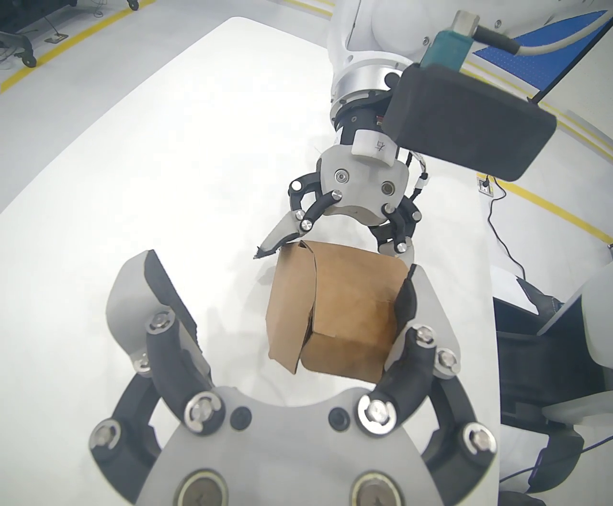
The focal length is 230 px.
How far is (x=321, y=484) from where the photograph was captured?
46 mm

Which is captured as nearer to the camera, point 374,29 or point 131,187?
point 374,29

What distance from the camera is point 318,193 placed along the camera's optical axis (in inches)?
7.43

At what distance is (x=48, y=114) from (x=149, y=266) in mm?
1692

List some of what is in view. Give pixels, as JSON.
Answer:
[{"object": "brown cardboard carton", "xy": [350, 306]}]

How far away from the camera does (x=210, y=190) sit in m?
0.28

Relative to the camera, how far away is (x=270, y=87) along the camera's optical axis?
0.39 meters

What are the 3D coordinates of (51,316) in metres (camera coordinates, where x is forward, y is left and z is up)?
(0.184, 0.208, -0.051)

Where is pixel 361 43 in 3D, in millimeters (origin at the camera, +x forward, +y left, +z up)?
(178, -56, 175)

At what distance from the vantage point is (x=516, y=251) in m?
1.21

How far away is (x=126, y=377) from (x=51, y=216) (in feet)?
0.59

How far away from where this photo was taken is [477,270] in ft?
1.06

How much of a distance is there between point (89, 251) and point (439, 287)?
399 millimetres

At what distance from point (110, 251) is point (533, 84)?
11.994ft

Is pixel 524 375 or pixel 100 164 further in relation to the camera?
pixel 524 375

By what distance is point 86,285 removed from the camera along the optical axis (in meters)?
0.20

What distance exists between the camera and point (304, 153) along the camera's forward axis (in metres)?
0.34

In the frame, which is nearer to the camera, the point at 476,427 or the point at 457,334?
the point at 476,427
